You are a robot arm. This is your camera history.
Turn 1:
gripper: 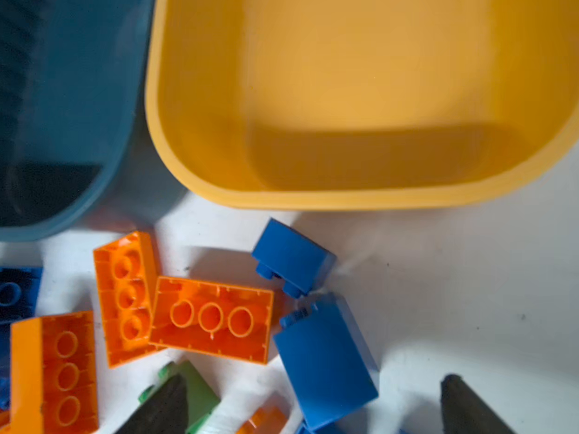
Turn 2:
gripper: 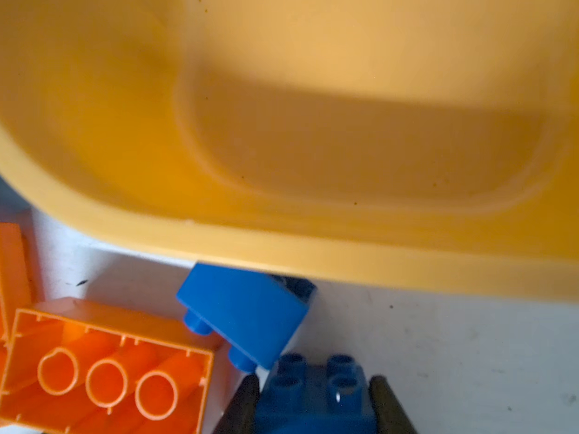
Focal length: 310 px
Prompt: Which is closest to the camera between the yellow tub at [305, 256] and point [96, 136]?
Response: the yellow tub at [305, 256]

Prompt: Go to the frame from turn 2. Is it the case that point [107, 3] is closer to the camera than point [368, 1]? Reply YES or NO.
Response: YES

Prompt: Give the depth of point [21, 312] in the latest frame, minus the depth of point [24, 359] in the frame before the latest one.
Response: -7.0 centimeters

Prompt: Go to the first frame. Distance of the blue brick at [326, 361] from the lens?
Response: 13.0 centimeters

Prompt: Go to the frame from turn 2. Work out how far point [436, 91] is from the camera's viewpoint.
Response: 10.4 centimeters

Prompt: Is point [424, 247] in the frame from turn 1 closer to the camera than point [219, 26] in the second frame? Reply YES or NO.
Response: NO

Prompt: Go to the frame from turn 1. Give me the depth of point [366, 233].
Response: 16.3 centimeters

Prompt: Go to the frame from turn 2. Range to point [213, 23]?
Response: 11.7 centimeters

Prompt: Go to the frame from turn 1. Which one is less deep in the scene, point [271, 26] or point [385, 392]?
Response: point [385, 392]

